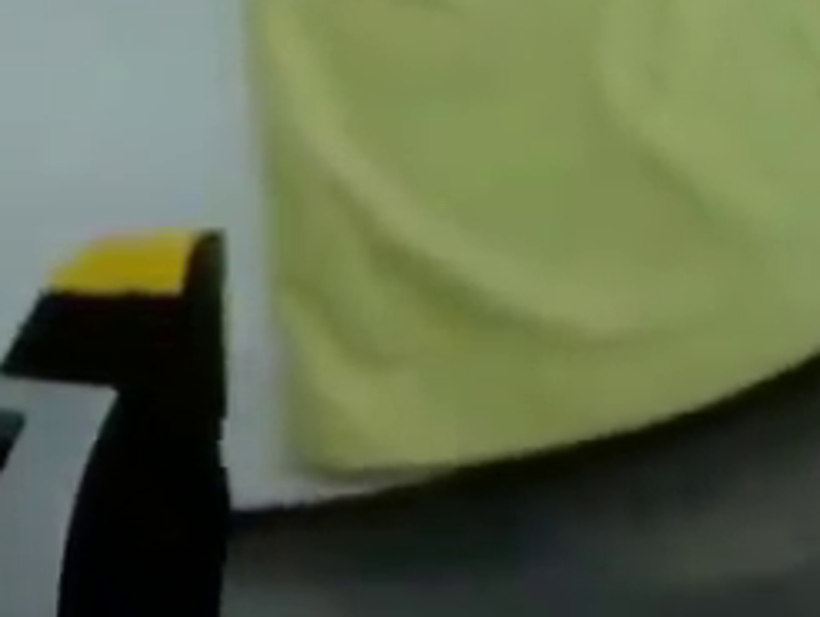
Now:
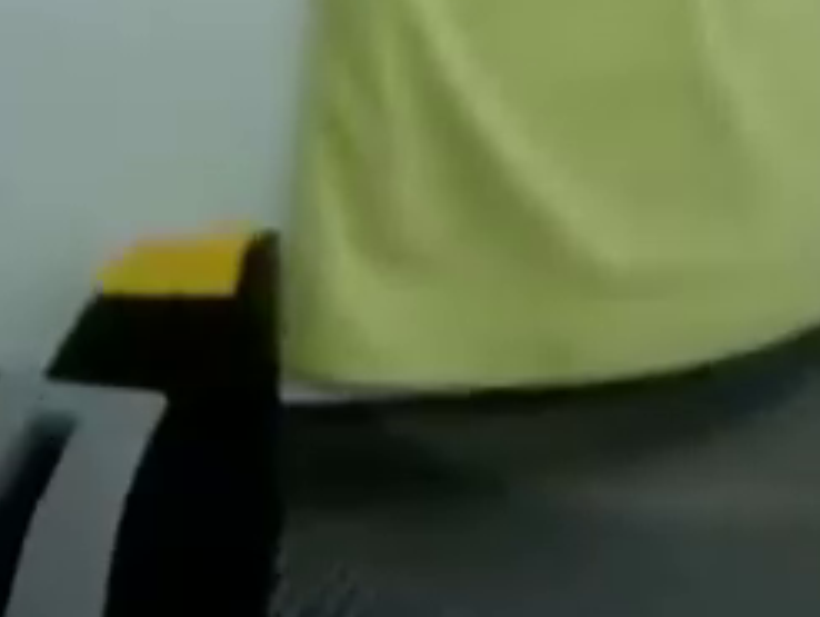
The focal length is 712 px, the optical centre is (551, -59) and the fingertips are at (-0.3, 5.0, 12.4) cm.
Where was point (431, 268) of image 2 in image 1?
[412, 364]
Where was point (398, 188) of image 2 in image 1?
[363, 309]
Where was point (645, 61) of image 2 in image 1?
[578, 154]
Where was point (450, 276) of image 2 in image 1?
[432, 366]
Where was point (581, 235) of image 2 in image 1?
[558, 315]
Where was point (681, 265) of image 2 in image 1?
[668, 317]
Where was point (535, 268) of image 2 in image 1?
[516, 347]
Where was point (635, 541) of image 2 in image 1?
[668, 587]
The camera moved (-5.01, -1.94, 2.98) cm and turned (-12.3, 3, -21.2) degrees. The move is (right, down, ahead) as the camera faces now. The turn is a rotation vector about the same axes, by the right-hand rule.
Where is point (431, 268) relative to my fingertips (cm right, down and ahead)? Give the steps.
Match in image 1: (412, 364)
Lens distortion: too large to triangulate
Estimated depth ≈ 14.5 cm
Right of the camera ≈ -2.7 cm
Down from the camera ≈ 7.3 cm
From the fingertips = (right, down, depth) − fingertips = (-2.7, 7.3, 14.5) − (-0.3, 5.0, 12.4) = (-2.4, 2.3, 2.1) cm
Between the fingers? no
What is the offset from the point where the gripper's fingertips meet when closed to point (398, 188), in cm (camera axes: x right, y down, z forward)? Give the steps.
Match in image 1: (363, 309)
Lens distortion: too large to triangulate
Estimated depth ≈ 14.6 cm
Right of the camera ≈ -3.3 cm
Down from the camera ≈ 5.4 cm
From the fingertips = (right, down, depth) − fingertips = (-3.3, 5.4, 14.6) − (-0.3, 5.0, 12.4) = (-3.0, 0.4, 2.2) cm
Between the fingers? no
